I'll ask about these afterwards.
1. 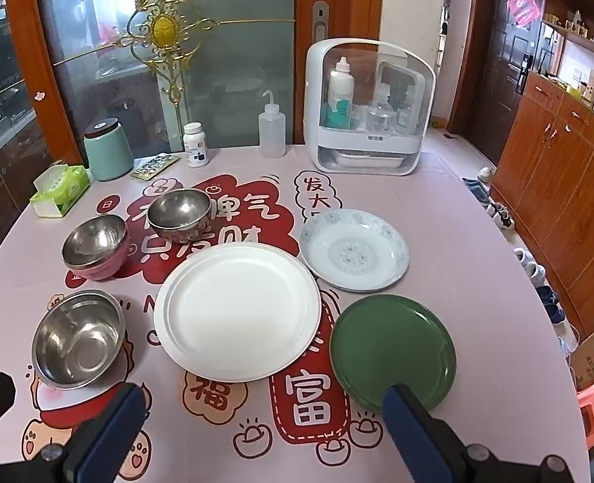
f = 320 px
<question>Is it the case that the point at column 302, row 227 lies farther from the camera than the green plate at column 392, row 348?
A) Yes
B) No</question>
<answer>A)</answer>
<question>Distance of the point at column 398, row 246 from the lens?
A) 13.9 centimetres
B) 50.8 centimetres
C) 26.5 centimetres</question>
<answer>B)</answer>
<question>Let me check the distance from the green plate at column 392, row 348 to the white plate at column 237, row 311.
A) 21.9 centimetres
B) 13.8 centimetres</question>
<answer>A)</answer>
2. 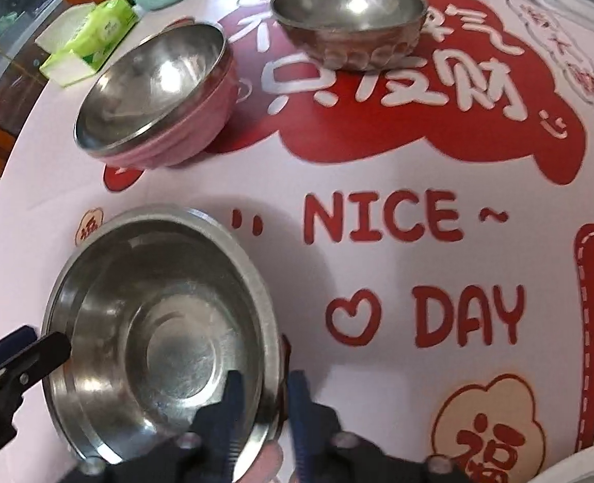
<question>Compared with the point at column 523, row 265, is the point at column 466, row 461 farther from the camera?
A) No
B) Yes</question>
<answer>A)</answer>
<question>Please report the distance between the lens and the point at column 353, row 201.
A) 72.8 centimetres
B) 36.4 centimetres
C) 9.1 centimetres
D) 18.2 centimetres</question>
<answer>D)</answer>
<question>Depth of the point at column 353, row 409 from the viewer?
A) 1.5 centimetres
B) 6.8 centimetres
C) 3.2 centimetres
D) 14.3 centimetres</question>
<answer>D)</answer>
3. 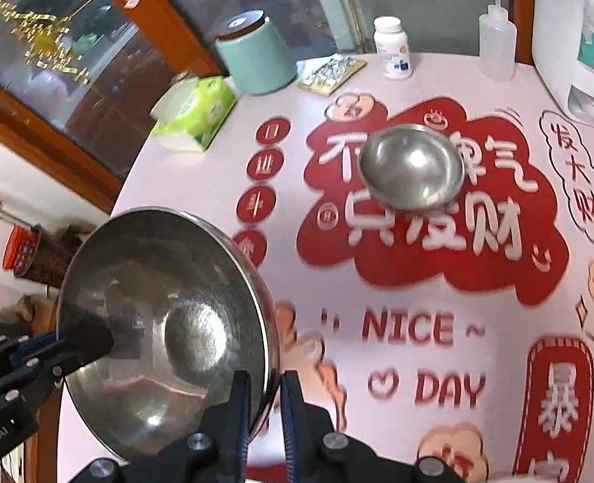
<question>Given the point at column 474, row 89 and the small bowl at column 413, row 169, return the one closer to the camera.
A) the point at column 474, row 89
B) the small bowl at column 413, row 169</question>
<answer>B)</answer>
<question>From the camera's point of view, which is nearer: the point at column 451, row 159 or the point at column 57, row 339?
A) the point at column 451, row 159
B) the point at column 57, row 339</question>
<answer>B)</answer>
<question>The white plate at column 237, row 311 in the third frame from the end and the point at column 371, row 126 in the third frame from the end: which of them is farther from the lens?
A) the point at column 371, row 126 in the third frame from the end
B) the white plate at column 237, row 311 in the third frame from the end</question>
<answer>A)</answer>
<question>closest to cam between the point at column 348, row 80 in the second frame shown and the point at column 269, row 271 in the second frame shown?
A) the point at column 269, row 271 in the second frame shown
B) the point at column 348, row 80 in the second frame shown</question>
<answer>A)</answer>
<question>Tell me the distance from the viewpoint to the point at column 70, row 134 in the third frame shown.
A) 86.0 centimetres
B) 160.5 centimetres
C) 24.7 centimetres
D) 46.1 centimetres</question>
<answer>A)</answer>
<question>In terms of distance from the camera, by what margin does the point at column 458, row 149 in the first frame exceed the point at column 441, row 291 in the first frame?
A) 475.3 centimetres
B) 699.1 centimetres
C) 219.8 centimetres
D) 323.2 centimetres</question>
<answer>C)</answer>
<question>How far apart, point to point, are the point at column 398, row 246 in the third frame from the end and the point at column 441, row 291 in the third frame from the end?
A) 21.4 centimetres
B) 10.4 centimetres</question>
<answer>B)</answer>
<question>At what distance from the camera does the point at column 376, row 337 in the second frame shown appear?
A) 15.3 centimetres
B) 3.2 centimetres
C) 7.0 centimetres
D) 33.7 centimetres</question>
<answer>A)</answer>
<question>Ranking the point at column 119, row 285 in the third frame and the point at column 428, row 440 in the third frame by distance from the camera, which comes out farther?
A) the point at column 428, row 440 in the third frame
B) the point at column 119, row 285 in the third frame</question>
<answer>A)</answer>
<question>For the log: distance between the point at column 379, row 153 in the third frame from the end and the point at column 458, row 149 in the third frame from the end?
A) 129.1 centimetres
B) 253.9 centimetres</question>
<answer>B)</answer>
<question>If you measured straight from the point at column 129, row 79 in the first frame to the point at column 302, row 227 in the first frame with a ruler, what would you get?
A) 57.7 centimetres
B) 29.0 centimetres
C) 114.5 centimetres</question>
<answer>A)</answer>
